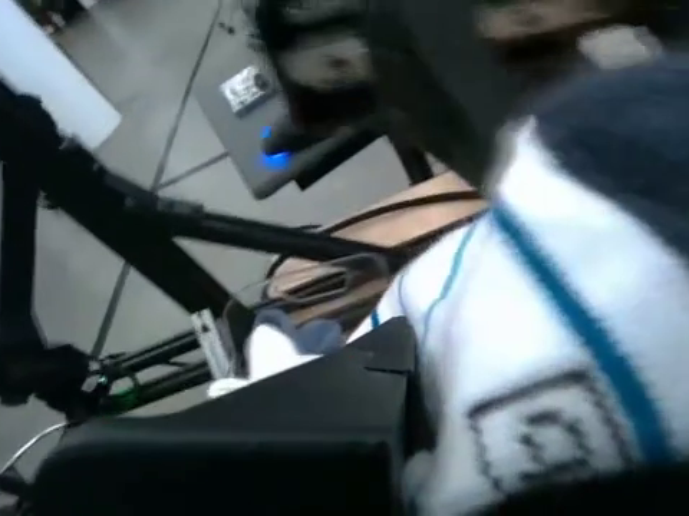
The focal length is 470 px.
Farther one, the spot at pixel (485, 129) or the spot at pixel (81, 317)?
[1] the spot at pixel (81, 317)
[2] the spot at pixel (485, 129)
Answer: [1] the spot at pixel (81, 317)
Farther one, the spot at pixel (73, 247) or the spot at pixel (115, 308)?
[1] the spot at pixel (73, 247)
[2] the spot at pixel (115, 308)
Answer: [1] the spot at pixel (73, 247)
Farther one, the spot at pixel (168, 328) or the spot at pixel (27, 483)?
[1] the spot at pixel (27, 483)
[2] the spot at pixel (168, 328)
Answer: [2] the spot at pixel (168, 328)
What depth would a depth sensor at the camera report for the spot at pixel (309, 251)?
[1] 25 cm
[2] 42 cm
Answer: [2] 42 cm
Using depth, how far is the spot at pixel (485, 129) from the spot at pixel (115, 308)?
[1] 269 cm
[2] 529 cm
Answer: [1] 269 cm
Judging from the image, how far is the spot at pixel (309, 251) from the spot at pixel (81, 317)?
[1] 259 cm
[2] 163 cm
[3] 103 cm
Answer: [1] 259 cm
